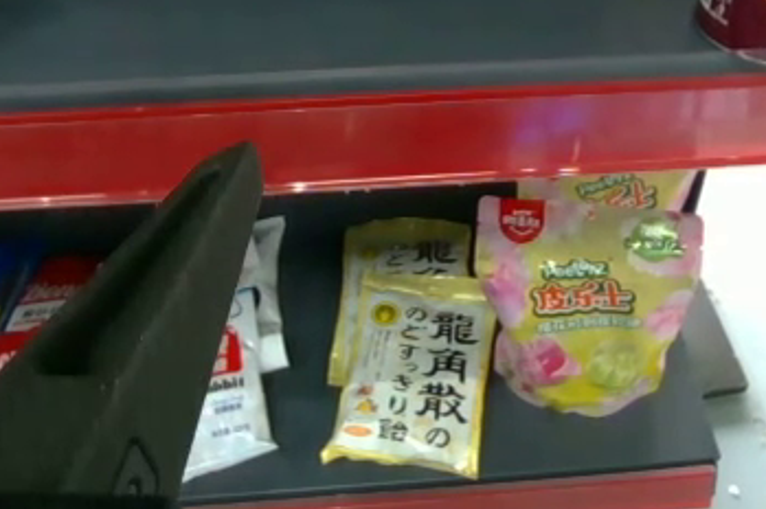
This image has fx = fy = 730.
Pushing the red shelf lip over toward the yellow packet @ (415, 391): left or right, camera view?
right
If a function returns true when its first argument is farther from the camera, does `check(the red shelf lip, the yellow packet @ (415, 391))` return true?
no
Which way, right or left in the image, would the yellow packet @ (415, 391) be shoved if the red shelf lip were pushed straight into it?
right
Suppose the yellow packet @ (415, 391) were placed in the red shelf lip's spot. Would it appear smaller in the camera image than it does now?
no
